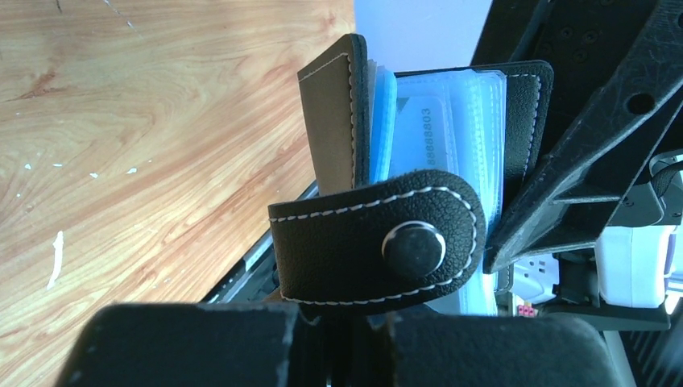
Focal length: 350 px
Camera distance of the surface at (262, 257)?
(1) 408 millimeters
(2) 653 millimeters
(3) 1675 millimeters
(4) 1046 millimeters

(1)

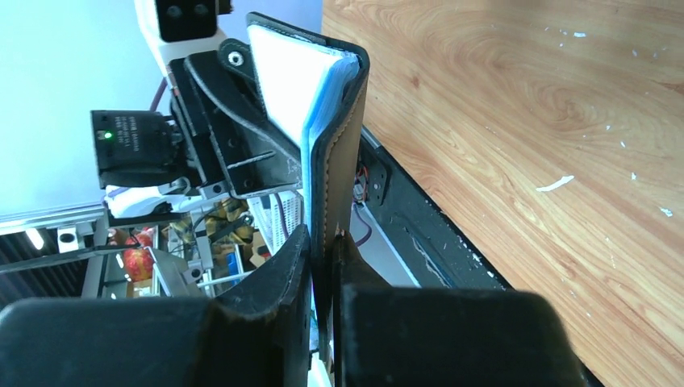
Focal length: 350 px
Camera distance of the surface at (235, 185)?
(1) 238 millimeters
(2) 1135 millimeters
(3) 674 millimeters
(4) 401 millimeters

(1)

